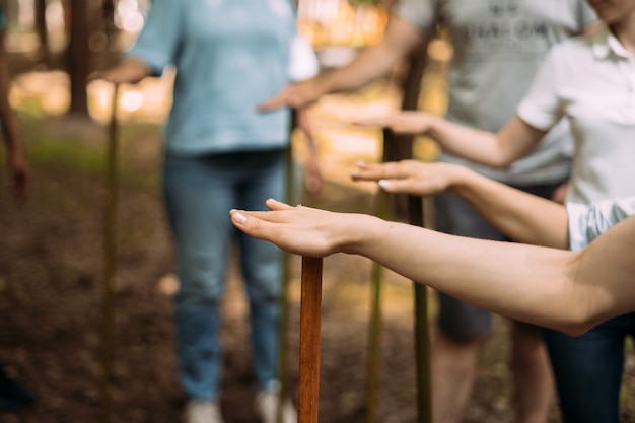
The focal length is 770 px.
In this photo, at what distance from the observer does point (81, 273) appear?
5355 millimetres

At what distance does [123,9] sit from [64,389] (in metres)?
28.6

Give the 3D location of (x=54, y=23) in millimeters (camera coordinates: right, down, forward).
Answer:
(-9034, -6441, 26422)

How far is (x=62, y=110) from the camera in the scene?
1094 centimetres

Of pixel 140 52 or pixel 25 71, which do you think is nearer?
pixel 140 52

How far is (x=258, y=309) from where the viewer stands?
11.2 feet

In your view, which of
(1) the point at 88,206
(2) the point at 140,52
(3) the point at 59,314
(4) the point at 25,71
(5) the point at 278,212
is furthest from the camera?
(4) the point at 25,71

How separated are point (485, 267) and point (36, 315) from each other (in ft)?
12.0

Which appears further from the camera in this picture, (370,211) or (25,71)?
(25,71)

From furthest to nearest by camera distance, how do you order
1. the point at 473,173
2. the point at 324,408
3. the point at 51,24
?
1. the point at 51,24
2. the point at 324,408
3. the point at 473,173

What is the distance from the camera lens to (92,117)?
10.5 metres

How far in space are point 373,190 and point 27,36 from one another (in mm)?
19589

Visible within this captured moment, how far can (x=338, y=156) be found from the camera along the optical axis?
9.55m

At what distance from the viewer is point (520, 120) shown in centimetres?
226

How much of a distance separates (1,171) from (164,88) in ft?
25.1

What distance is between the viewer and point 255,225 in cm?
142

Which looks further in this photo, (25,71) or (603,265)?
(25,71)

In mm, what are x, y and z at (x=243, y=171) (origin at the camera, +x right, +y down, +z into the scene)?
(-302, -162, 3160)

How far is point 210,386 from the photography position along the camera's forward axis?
3.29m

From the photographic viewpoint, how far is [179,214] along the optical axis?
3115mm

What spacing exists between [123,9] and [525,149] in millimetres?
30040

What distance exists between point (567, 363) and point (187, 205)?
63.8 inches

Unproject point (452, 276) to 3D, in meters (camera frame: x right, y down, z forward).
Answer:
(0.26, 0.13, 1.50)
